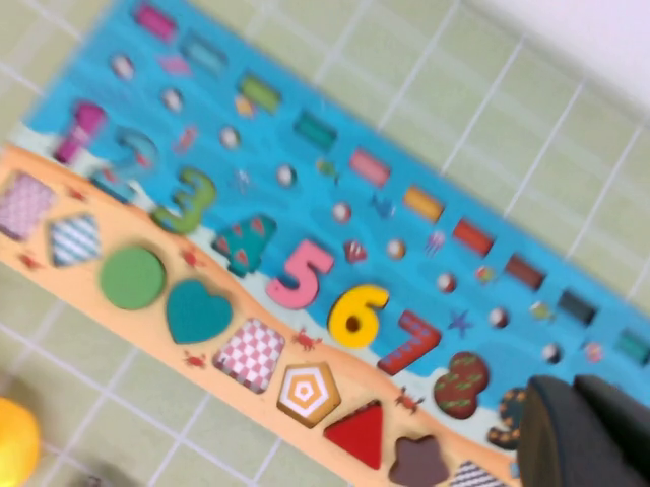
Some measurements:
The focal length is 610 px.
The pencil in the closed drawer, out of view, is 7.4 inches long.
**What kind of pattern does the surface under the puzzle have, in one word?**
Tiled

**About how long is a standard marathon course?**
A standard marathon is about 42.2 kilometers long.

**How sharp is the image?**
The image is somewhat soft and blurry, especially toward the edges.

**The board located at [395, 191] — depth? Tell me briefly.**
38.8 centimetres.

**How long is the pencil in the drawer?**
7.4 inches

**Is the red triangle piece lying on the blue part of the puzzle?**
No, the red triangle is on the sandy orange part.

